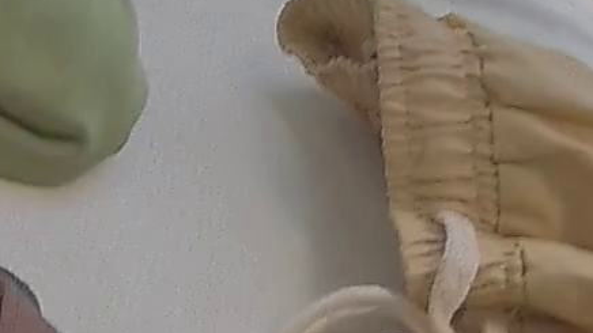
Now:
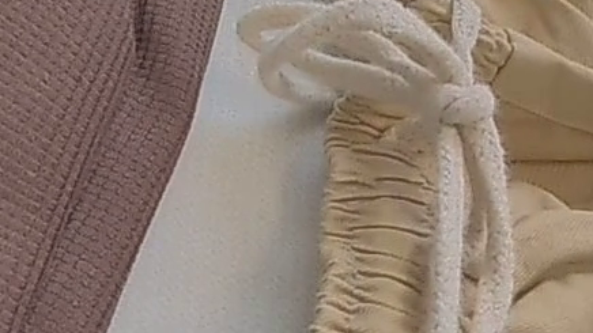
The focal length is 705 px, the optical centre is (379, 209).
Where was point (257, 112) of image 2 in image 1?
out of view
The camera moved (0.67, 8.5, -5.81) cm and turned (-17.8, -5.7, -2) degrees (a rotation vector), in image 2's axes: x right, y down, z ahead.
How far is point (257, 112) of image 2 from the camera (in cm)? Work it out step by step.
In image 1: out of view, so can't triangulate
Depth by eye ≈ 17.5 cm
